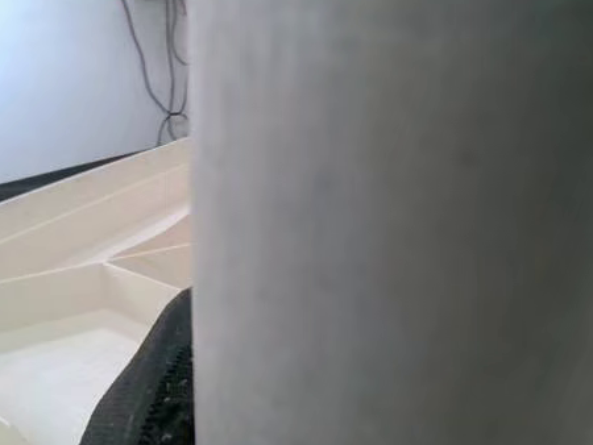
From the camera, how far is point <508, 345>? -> 48 mm.
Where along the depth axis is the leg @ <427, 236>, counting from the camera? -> 44 mm.
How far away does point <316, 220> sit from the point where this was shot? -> 46 mm.
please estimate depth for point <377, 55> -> 41 mm.
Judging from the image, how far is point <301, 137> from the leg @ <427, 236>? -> 13 mm.
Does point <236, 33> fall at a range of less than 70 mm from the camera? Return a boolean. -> True
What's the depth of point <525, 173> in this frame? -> 42 mm.
